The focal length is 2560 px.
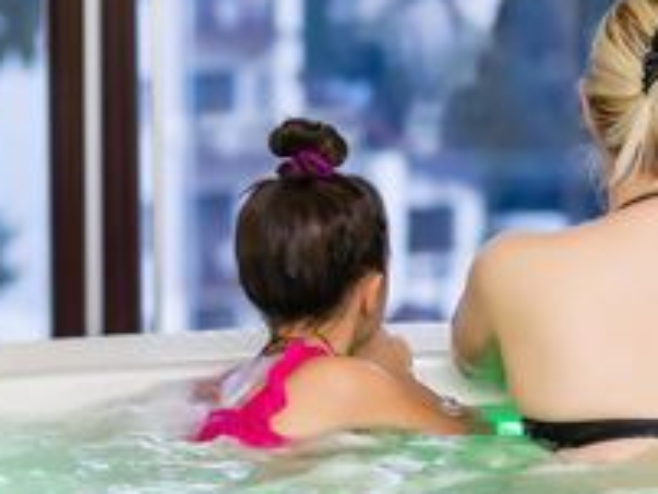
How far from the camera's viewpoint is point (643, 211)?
2.42 m

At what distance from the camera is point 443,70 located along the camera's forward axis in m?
5.24

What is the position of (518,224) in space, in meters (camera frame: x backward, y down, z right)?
(-5.26, -0.05, 0.39)

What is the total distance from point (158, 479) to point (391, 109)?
114 inches

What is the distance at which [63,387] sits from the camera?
2819 mm

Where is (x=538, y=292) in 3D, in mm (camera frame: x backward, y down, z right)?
(-2462, 44, 201)

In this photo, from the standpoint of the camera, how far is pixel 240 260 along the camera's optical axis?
8.83 ft

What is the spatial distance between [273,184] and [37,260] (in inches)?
96.2

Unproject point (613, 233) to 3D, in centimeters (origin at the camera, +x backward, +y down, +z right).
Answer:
(-242, -1, 27)

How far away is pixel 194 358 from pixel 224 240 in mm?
2150

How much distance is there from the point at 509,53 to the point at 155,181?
0.86m

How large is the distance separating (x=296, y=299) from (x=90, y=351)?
42 centimetres

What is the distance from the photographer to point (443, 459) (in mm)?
2448

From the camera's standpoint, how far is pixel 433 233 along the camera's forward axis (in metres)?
5.29

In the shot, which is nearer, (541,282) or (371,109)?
(541,282)

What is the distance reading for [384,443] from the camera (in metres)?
2.51

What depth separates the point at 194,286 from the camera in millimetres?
5151

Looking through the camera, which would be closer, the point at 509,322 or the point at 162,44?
the point at 509,322

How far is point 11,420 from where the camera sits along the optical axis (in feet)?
9.03

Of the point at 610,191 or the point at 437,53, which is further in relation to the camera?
the point at 437,53
